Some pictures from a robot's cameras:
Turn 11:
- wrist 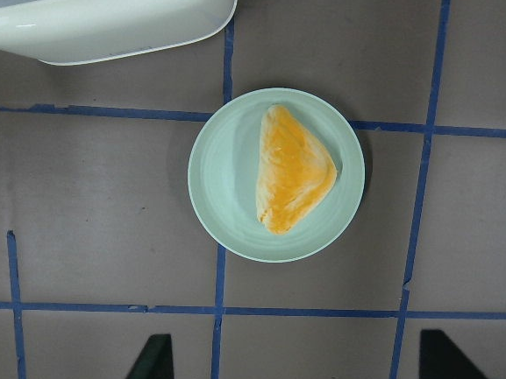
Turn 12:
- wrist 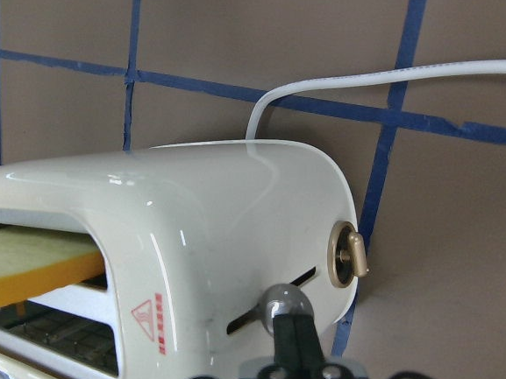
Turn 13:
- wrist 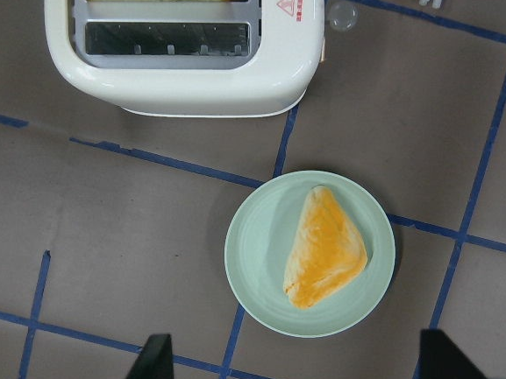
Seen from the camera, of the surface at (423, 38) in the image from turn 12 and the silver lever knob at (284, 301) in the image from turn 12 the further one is the surface at (423, 38) in the image from turn 12.
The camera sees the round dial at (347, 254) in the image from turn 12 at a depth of 23.4 cm.
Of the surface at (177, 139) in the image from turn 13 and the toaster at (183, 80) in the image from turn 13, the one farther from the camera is the surface at (177, 139) in the image from turn 13.
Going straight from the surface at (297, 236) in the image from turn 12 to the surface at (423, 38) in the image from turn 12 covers 14.1 cm.
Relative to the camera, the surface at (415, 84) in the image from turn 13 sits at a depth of 47.6 cm.
